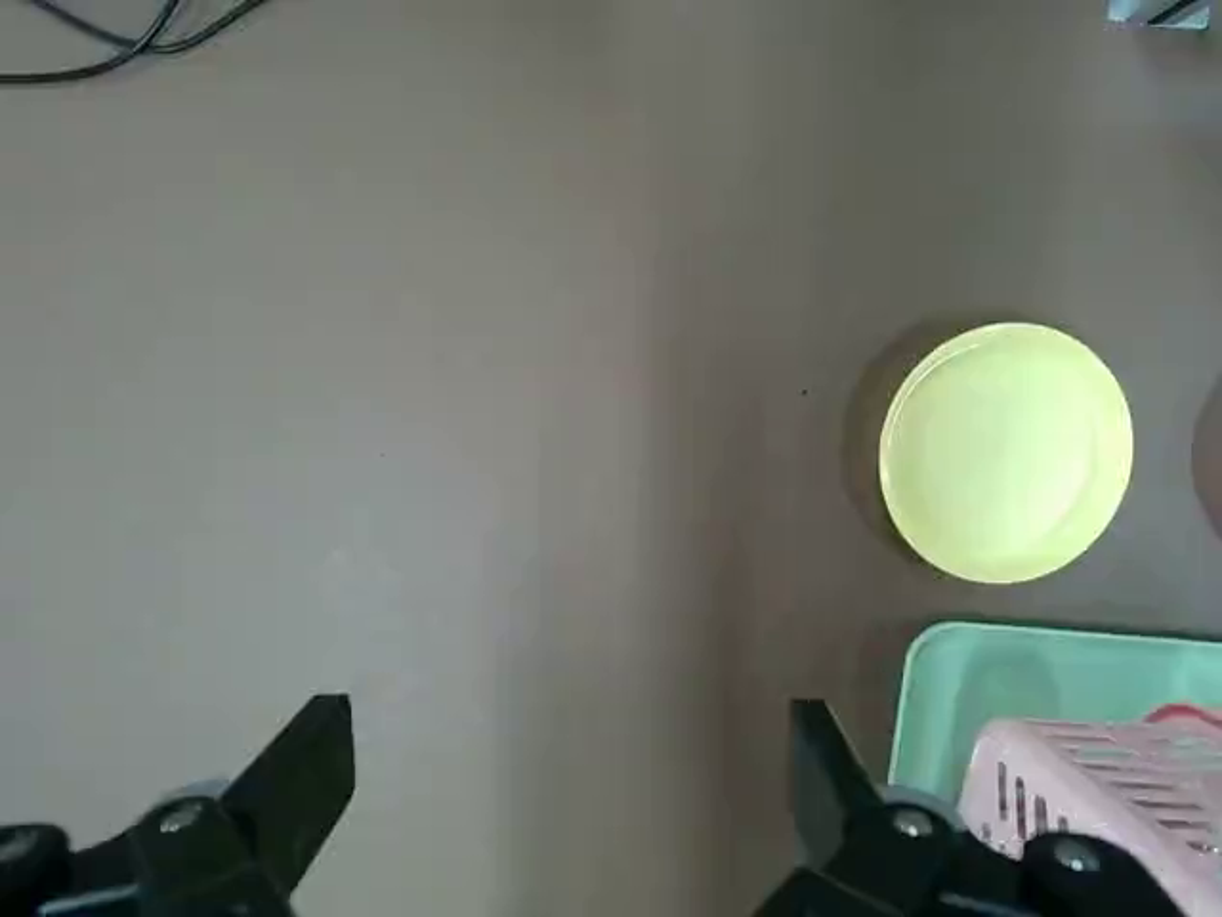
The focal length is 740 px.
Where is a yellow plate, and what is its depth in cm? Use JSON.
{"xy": [1007, 430], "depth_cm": 53.2}
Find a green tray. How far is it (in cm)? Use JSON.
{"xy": [969, 673], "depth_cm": 55.1}
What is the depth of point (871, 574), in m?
0.543
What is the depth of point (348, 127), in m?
0.495
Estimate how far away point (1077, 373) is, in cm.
52.3
